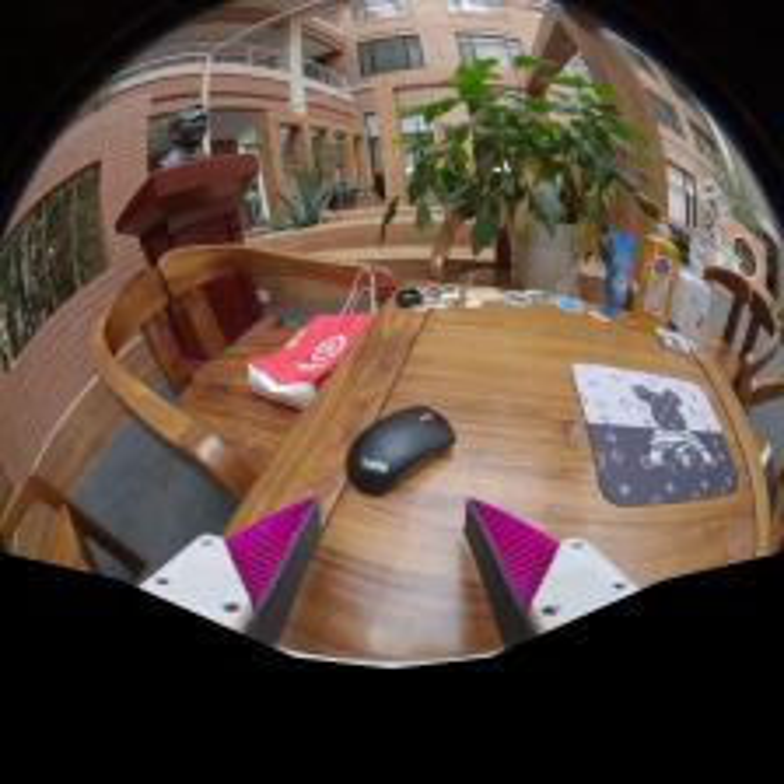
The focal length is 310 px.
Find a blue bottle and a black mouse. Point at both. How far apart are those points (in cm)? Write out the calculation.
Blue bottle: pixel (621, 246), depth ≈ 36.6 cm
Black mouse: pixel (397, 446), depth ≈ 24.1 cm
Offset in the image plane ≈ 48.8 cm
Depth offset = 36.6 - 24.1 = 12.5 cm
Total distance = √(offset in the image plane² + depth offset²) = √(48.8² + 12.5²) = 50.4 cm
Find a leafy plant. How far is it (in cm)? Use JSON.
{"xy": [516, 166], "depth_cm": 64.8}
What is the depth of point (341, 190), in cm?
533.9
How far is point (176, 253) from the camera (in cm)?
63.3
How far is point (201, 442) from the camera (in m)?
0.32
